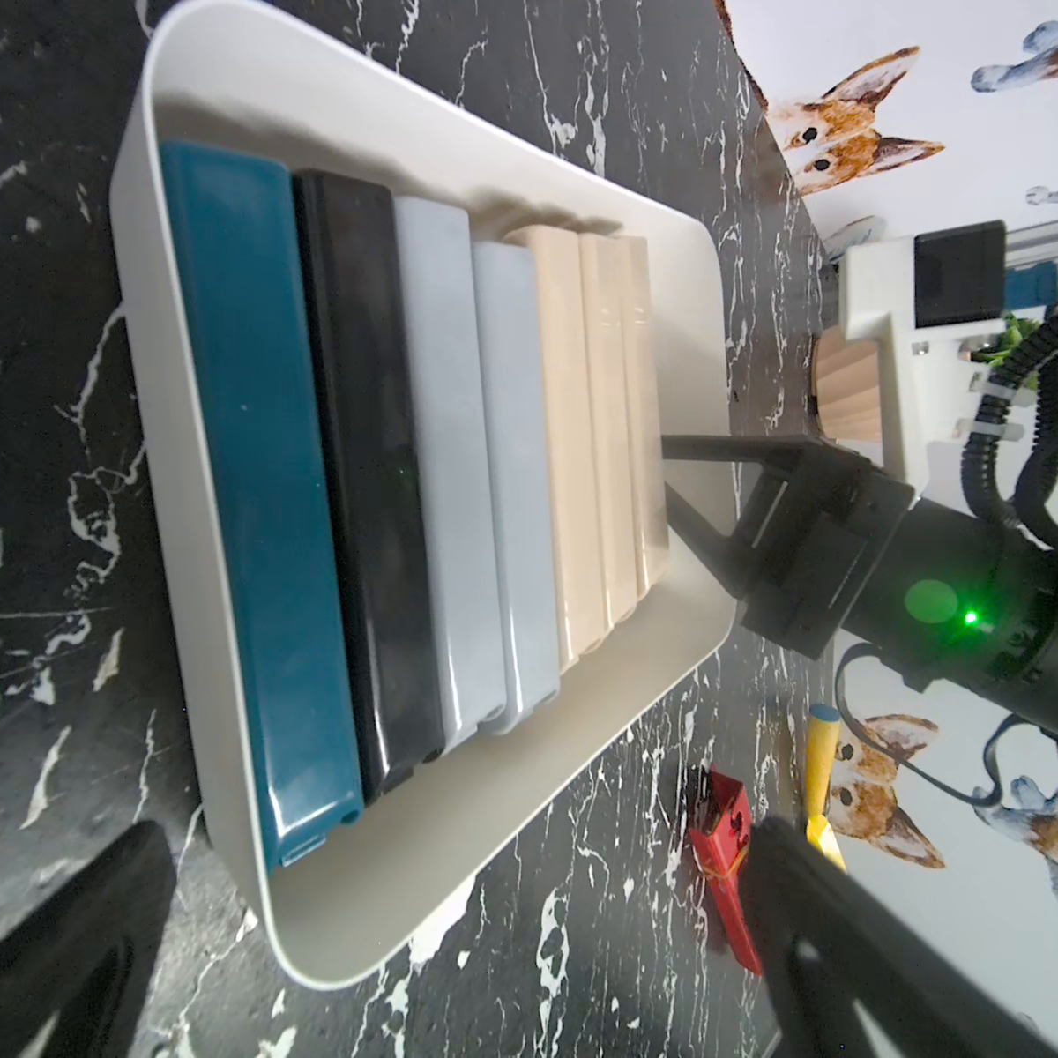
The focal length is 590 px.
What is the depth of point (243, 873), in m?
0.117
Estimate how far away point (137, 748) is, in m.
0.133
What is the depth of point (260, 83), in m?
0.125
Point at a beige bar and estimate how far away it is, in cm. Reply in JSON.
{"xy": [582, 626], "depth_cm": 20.4}
